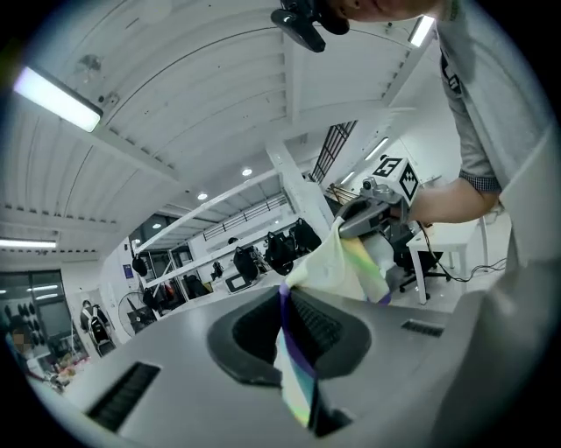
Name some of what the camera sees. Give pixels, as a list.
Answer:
- fabric (294, 367)

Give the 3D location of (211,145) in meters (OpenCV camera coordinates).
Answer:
(-0.996, -1.115, 1.613)

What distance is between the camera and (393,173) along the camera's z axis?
0.178 meters

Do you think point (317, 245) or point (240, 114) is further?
point (240, 114)

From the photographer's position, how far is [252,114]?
1.415m

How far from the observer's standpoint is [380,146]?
3.133 m

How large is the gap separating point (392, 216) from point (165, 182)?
8.666ft

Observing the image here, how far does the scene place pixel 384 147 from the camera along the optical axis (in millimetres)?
3174

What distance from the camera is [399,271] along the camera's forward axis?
1.455 meters

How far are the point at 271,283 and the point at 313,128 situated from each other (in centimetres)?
213.6

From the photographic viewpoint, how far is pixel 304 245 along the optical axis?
0.906 m

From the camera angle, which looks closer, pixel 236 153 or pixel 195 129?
pixel 195 129

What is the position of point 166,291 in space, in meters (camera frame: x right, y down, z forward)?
(-4.479, 2.701, 3.827)

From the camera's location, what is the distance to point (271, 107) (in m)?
1.405

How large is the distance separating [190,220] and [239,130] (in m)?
1.383

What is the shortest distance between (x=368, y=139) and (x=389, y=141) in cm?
64.8

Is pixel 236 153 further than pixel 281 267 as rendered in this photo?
Yes

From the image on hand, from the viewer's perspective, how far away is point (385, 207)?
190 mm
